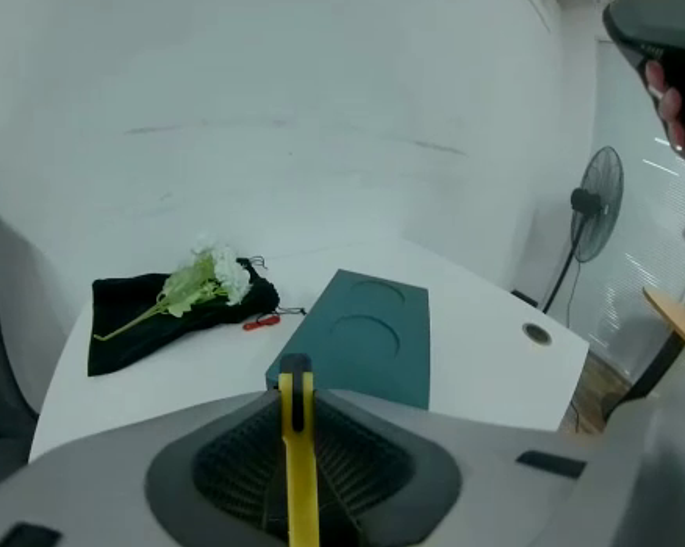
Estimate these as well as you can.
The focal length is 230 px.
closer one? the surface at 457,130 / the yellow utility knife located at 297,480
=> The yellow utility knife located at 297,480
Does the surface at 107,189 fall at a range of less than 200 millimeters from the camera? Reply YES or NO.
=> NO
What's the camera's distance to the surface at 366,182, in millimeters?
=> 656 millimeters
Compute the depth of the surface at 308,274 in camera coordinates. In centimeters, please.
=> 53.5 centimeters
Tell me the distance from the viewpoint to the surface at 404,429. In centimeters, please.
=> 6.8 centimeters
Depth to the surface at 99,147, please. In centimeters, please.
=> 25.9 centimeters
